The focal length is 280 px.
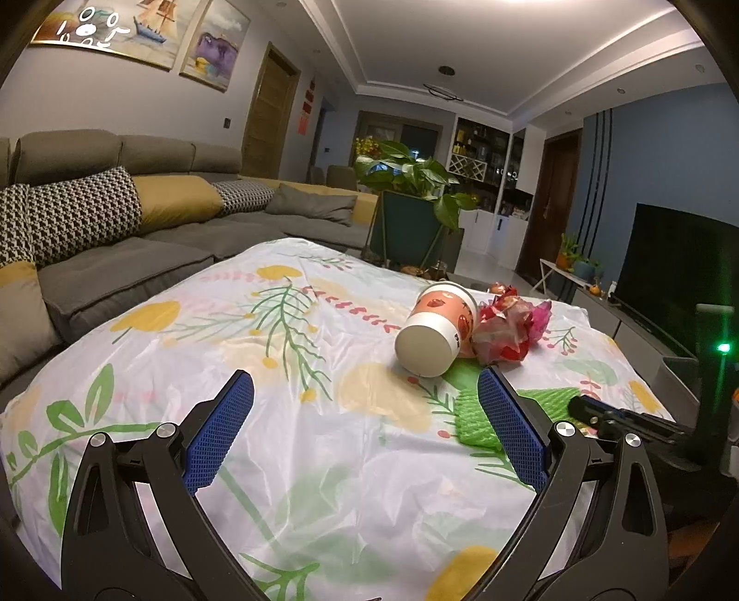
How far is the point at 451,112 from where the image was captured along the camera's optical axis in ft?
12.951

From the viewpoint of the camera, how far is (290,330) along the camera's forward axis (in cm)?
23.7

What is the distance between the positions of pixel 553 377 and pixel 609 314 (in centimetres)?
191.2

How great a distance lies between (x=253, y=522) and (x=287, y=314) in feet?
0.624

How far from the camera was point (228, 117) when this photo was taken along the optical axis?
184.4cm

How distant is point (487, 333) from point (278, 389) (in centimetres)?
20.1

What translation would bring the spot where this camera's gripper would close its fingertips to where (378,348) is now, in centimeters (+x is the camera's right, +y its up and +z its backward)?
(1.1, -1.4, -12.5)

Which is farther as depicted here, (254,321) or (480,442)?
(254,321)

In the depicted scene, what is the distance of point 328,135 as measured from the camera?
14.567 ft

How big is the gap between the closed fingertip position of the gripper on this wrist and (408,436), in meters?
0.074

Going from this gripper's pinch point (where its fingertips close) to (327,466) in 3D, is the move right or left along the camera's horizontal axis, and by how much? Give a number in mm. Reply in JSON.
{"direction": "left", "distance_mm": 22}

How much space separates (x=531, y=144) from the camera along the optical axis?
3381 mm

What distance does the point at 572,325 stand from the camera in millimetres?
382

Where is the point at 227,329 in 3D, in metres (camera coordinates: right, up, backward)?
(-0.117, -0.028, -0.214)

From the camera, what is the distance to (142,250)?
2.302 feet

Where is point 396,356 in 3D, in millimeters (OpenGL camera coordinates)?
(26, -55, -253)

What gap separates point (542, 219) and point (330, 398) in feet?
13.895

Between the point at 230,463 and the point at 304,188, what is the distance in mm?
2242

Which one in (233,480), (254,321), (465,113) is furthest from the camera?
(465,113)

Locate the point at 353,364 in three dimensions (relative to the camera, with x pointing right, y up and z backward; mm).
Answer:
(-11, -56, -224)

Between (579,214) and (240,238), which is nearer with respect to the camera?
(240,238)

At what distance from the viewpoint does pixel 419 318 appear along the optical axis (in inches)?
8.89

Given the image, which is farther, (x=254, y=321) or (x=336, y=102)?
(x=336, y=102)

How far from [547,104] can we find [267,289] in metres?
4.109

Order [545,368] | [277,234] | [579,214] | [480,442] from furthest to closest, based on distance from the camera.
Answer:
[579,214]
[277,234]
[545,368]
[480,442]

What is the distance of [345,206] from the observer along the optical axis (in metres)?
1.993

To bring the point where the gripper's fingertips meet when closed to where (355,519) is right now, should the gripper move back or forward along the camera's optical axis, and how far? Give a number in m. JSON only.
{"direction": "back", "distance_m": 0.024}
